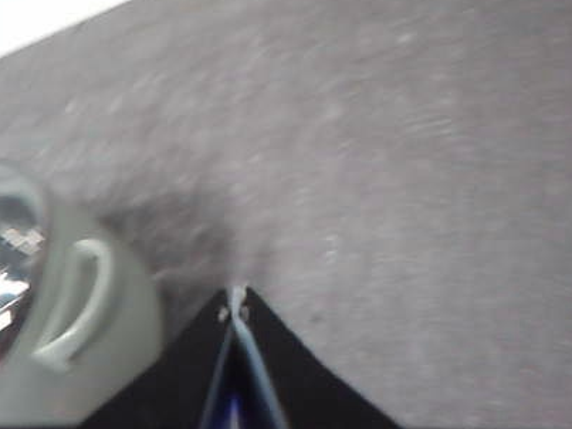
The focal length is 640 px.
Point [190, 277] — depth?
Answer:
48.4 cm
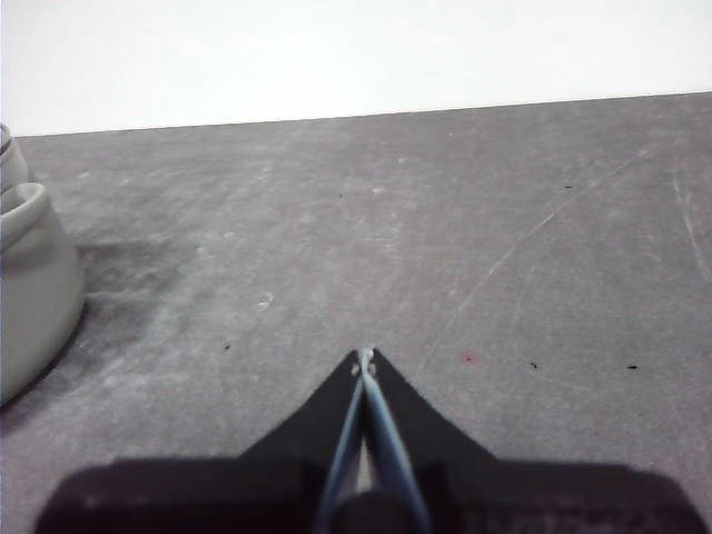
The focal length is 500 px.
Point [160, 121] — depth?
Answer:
83.0 cm
